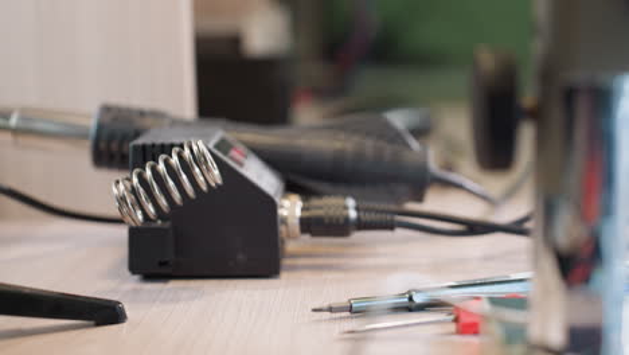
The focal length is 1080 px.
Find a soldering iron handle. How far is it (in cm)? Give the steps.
Position in the image: (278, 148)
Edges: (96, 127), (429, 167)
Apparent size = sqrt((429 - 96)^2 + (167 - 127)^2) = 335 px
Physical size ≈ 18.4 cm
Distance from the camera = focal length * physical size / apparent size = 1080 * 18.4 / 335 = 59.3 cm
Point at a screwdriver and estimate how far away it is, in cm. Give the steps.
Position in the image: (433, 293)
Edges: (312, 309), (530, 280)
Apparent size = sqrt((530 - 312)^2 + (309 - 280)^2) = 220 px
Physical size ≈ 9.6 cm
Distance from the camera = focal length * physical size / apparent size = 1080 * 9.6 / 220 = 47.1 cm
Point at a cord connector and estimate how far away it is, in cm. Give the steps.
Position in the image: (340, 218)
Edges: (301, 215), (394, 221)
Apparent size = sqrt((394 - 301)^2 + (221 - 215)^2) = 93 px
Physical size ≈ 4.7 cm
Distance from the camera = focal length * physical size / apparent size = 1080 * 4.7 / 93 = 54.6 cm
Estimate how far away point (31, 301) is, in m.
0.456
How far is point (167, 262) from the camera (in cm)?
52.1
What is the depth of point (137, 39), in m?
0.700
